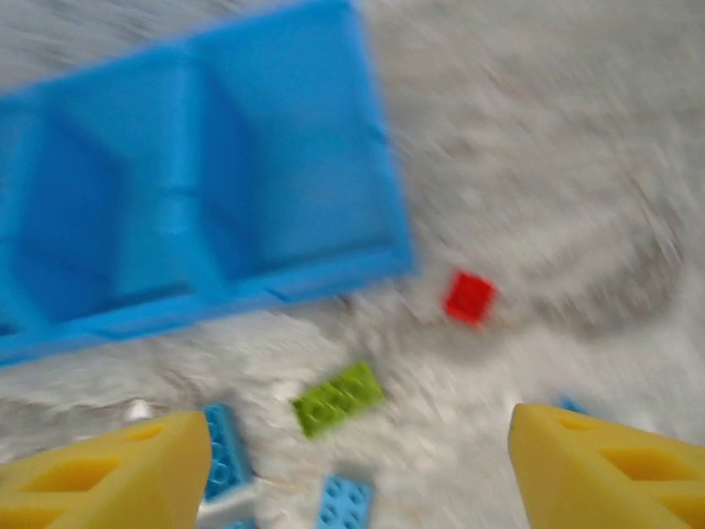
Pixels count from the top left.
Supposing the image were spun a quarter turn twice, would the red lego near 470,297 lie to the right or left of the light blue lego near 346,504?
left
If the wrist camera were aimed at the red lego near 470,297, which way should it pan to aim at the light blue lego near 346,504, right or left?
left
